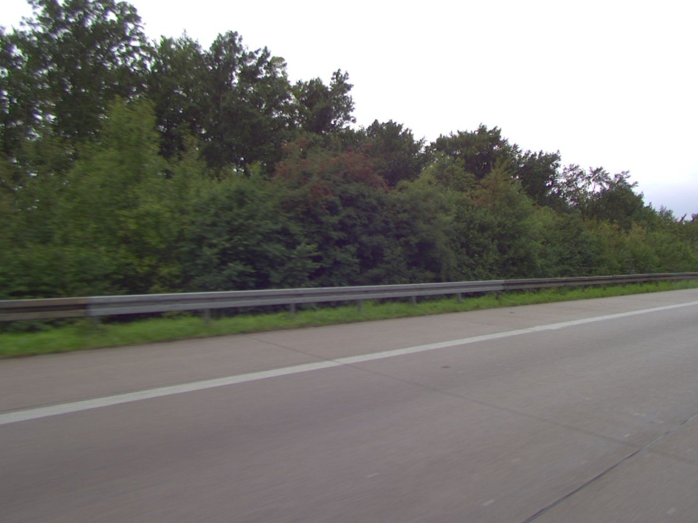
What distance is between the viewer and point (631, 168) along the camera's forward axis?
7221 centimetres

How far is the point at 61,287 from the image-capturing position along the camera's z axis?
1098 centimetres

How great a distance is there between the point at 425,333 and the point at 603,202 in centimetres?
7122

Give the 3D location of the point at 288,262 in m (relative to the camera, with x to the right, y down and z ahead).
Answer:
(-1.74, 0.04, 14.33)

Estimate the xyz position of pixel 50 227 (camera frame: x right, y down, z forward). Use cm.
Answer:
(-766, -85, 1275)

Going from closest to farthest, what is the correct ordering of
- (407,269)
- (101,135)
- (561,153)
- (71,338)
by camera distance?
(71,338), (101,135), (407,269), (561,153)

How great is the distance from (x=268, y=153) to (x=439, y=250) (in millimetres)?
23881

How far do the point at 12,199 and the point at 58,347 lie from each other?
6883mm

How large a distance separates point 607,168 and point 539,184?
1320 cm

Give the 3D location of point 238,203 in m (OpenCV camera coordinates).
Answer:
(-3.12, -1.60, 14.04)

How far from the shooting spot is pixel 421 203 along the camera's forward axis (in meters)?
18.6

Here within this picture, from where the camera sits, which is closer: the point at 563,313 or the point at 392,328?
the point at 392,328

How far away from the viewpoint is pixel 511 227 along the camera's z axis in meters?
21.5

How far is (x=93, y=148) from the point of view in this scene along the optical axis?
1413 centimetres

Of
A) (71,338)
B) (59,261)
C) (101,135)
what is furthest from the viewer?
(101,135)

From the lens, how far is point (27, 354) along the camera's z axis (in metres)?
7.20

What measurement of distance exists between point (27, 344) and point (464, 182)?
4159cm

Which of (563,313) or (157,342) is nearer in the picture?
(157,342)

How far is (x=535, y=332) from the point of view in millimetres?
9721

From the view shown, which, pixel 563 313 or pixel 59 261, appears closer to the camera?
pixel 59 261

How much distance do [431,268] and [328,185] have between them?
5.64 metres

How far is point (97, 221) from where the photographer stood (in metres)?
13.1

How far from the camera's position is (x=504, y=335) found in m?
9.32
